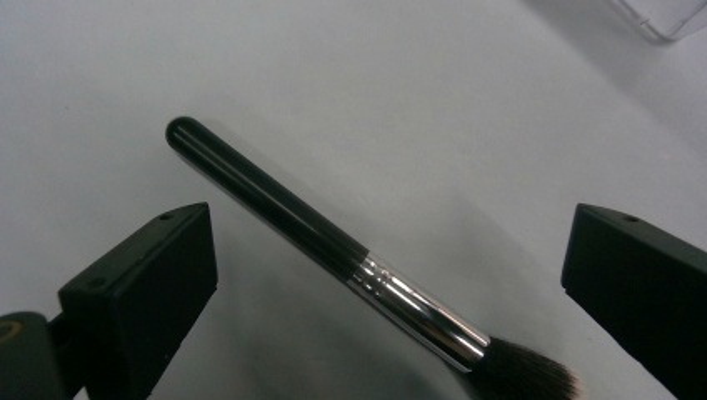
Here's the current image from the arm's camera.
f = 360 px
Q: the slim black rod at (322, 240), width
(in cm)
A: About 1.0 cm
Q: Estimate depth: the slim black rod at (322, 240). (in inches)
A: About 4.4 in
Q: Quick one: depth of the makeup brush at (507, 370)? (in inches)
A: About 4.2 in
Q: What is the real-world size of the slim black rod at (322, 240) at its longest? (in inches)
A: About 2.9 in
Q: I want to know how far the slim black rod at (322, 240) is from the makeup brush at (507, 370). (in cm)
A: About 6.8 cm
